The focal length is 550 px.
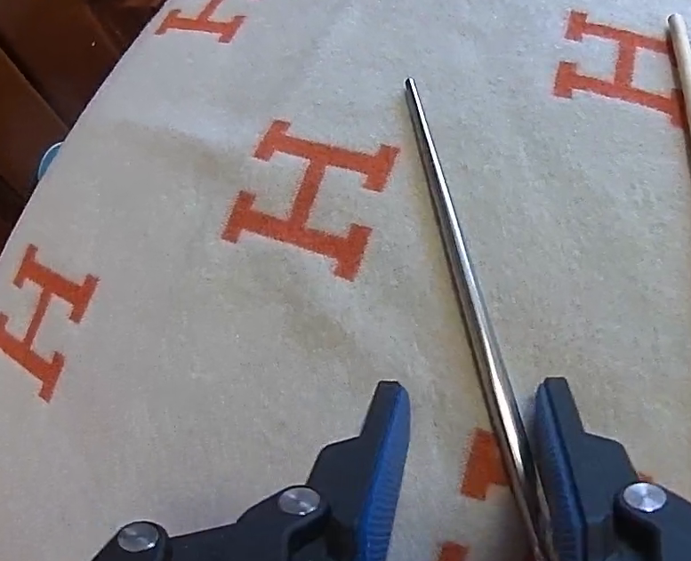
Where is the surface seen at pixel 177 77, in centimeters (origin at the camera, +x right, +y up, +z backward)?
(-7.0, 7.8, -20.1)

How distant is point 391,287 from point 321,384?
31mm

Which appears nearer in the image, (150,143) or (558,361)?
(558,361)

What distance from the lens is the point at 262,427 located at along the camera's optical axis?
5.45 inches

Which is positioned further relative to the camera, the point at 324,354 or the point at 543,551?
the point at 324,354

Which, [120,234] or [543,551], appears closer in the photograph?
[543,551]

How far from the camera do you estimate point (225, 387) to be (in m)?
0.145

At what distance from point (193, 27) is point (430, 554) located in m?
0.215

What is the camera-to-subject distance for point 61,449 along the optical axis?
0.151 meters

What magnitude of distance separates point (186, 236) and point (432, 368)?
0.285 feet

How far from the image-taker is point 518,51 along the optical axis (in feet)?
0.543

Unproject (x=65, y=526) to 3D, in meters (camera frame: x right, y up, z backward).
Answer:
(-0.091, -0.075, -0.141)

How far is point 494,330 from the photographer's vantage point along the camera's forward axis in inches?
5.19

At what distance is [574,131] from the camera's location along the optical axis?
14.8cm

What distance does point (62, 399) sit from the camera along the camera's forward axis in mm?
158

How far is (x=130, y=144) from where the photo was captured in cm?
19.3

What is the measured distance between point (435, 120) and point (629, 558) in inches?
5.27
